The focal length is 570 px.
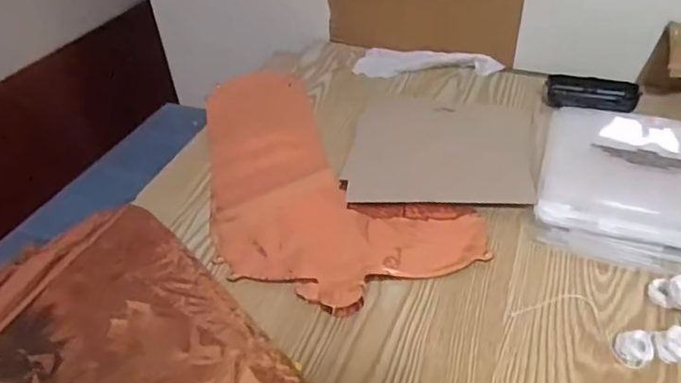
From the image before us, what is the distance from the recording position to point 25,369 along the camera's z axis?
18.43 inches

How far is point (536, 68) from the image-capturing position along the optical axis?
813mm

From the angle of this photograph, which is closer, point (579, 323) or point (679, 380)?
point (679, 380)

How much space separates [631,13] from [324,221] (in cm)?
51.0

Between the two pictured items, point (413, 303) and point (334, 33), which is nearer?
point (413, 303)

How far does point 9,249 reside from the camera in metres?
0.608

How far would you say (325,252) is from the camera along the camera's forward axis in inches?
21.15

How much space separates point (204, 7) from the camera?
1.133 metres

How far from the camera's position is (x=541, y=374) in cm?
43.3

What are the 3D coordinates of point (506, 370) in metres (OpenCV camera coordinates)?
(0.129, 0.138, 0.437)

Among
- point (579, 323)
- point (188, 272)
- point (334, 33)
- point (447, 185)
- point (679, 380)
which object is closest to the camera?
point (679, 380)

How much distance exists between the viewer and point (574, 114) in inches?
27.76

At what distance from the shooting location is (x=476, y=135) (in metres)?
0.666

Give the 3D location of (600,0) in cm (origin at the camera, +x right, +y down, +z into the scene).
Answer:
(34.8, -25.6, 74.3)

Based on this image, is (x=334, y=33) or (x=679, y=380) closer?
(x=679, y=380)

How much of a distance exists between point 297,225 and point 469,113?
279 mm

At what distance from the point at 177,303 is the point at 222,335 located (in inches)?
2.32

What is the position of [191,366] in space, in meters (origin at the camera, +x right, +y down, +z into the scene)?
(-0.119, 0.139, 0.458)

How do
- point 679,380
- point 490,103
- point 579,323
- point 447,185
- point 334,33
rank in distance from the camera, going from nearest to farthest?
point 679,380 → point 579,323 → point 447,185 → point 490,103 → point 334,33

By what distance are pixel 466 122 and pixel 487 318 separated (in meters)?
0.289

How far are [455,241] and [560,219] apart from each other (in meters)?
0.107

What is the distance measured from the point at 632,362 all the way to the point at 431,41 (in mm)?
547

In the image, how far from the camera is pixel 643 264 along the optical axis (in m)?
0.510
